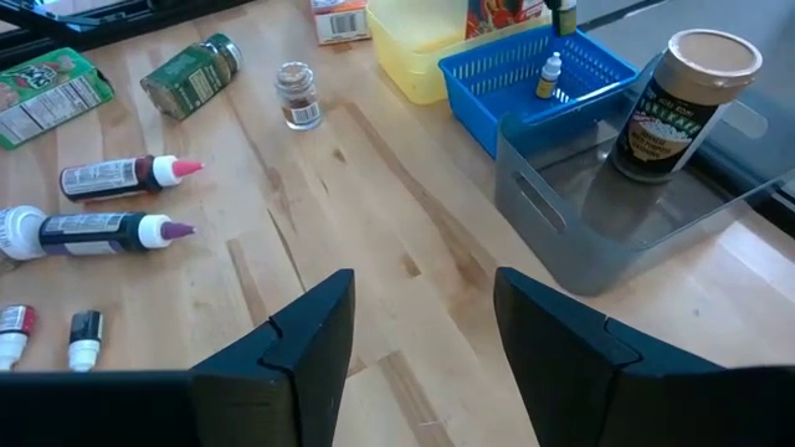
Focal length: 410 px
Input: If the arm picks up objects in order from the left of the image to the right, which does it grab first, the jar at (296, 88) or the white cap at (22, 217)? Answer in JSON.
Output: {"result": "the white cap"}
Input: Turning the camera which way, right or left, would fail to move the white cap at (22, 217) toward the centre of the frame? Answer in JSON.
Output: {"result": "right"}
